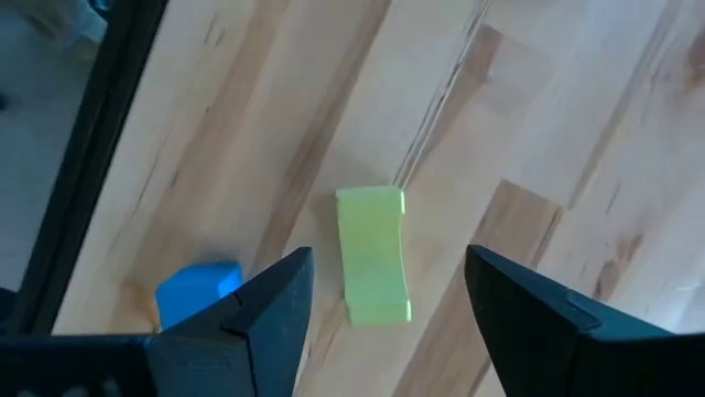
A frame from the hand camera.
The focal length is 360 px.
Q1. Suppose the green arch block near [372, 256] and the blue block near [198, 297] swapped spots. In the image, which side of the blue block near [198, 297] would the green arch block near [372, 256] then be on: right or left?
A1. left

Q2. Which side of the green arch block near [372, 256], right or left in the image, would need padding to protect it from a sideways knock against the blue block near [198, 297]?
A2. left

